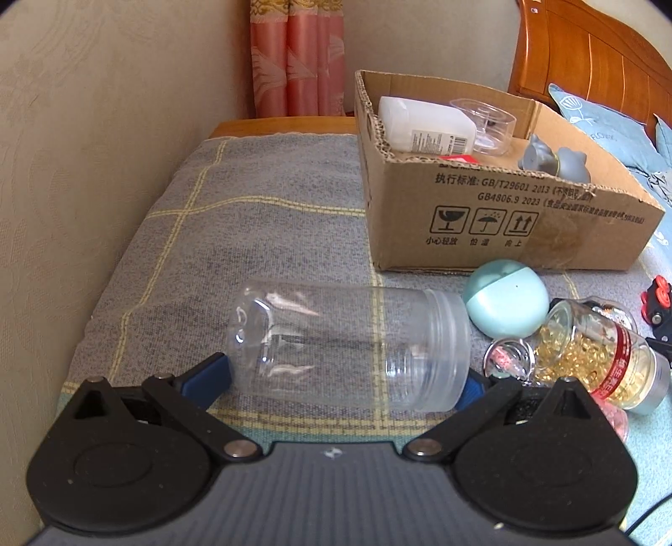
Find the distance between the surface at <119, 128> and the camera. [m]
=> 0.191 m
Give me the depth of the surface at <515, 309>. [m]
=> 0.149 m
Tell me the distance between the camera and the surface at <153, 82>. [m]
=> 0.225 m
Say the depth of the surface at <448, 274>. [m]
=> 0.189 m
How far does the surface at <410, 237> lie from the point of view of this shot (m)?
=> 0.167 m
